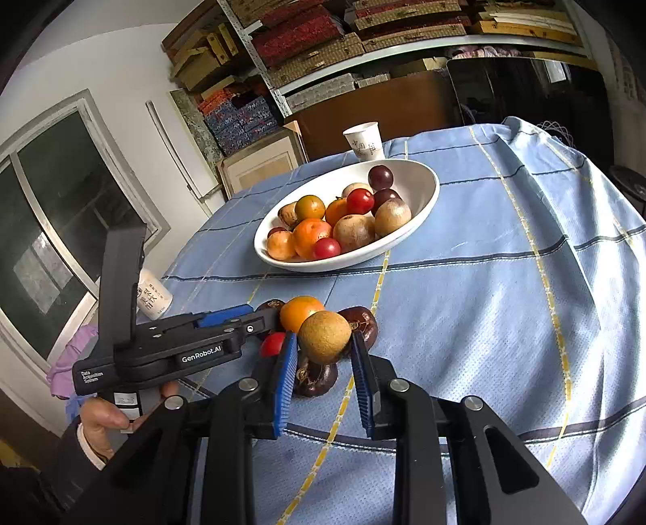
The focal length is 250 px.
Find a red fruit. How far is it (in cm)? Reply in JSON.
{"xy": [359, 201], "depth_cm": 25.4}
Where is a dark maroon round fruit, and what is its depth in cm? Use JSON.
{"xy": [380, 177], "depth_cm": 33.4}
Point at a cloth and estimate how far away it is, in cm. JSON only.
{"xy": [514, 301], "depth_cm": 15.5}
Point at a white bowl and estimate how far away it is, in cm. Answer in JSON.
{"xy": [416, 185], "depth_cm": 31.1}
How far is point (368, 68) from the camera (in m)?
0.980
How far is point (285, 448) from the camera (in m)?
0.149
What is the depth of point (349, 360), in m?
0.187
